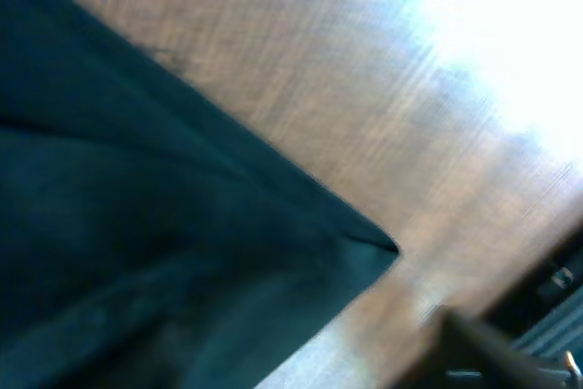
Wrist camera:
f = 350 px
Query: Would a move to the left bring the gripper in line with the dark fabric seen at (147, 219)?
Result: Yes
Query: Tell me the up/down offset of the dark fabric seen at (147, 219) relative to the end effector's line of sight in the wrist image. In cm, please. Roughly is fine.
Result: Up by 2 cm
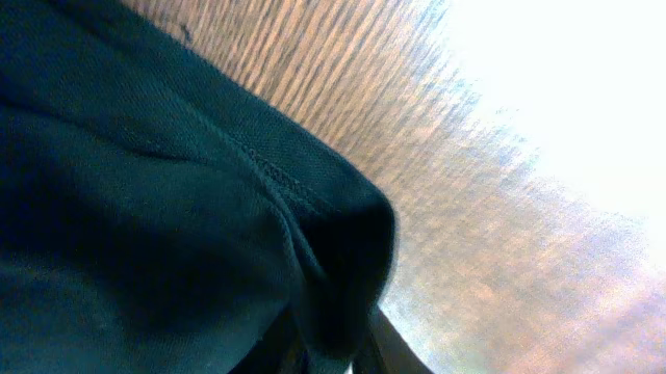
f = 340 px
Query: Would a move to the left bring the gripper in line with the black fabric seen at (198, 229)?
Result: Yes
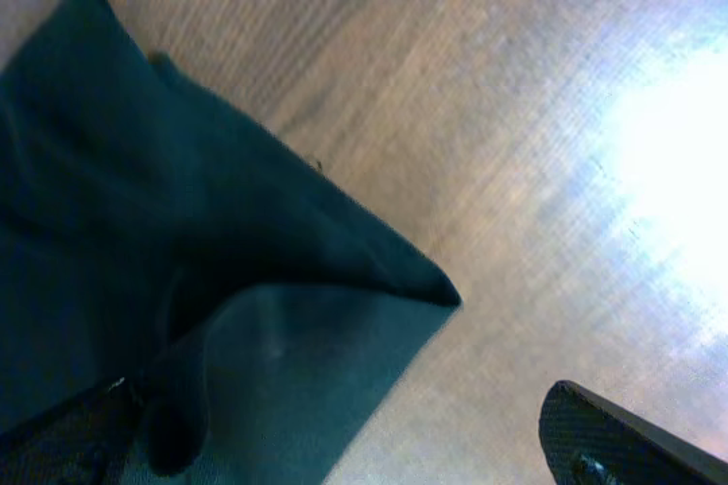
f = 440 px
Query: Would a move to the left bring the gripper in line with the dark fabric seen at (128, 228)?
Result: Yes
